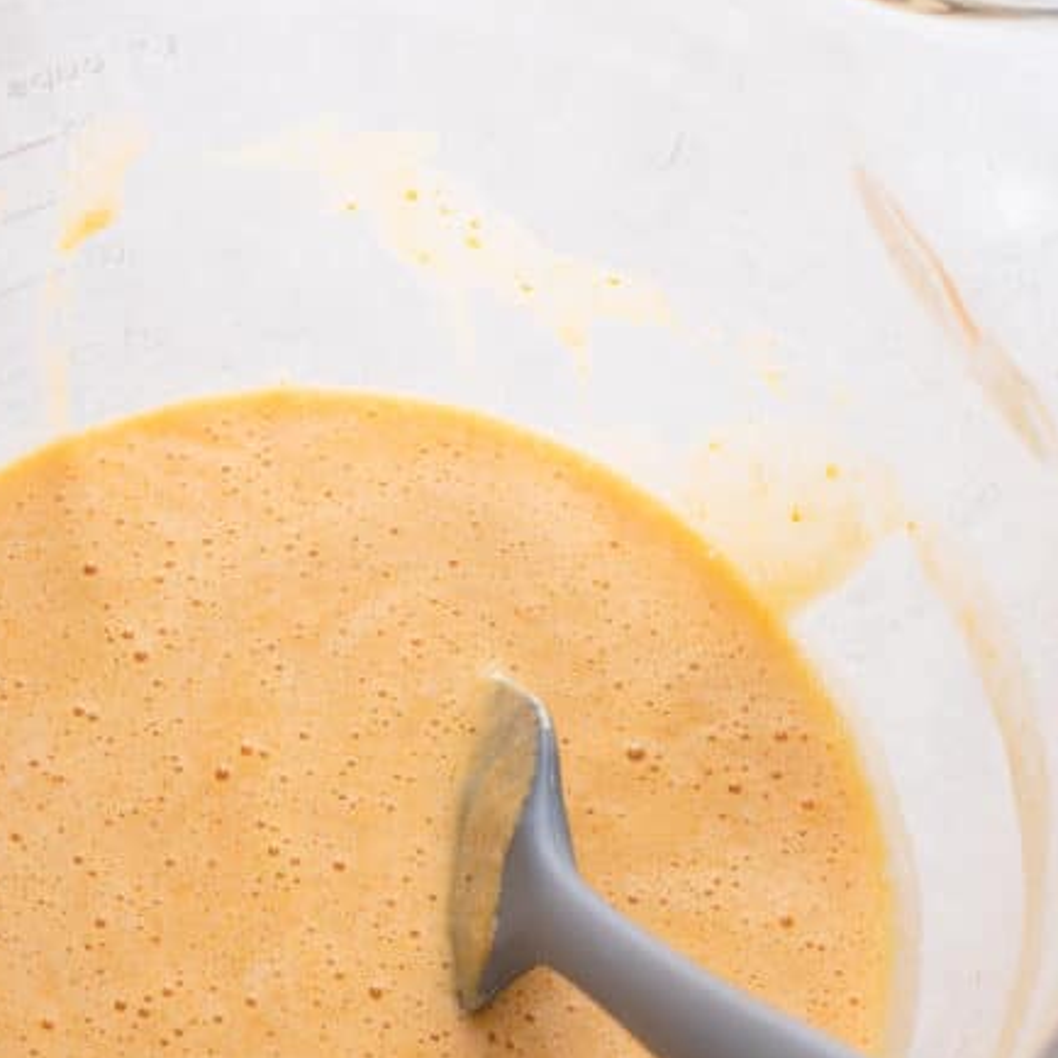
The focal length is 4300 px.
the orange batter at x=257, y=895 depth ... 0.733 m.
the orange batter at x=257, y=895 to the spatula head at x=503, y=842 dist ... 0.045 m.
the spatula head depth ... 0.718 m.
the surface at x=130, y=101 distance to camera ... 0.761 m.
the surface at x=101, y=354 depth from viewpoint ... 0.790 m.
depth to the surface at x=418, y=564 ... 0.775 m.
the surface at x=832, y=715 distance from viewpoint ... 0.762 m.
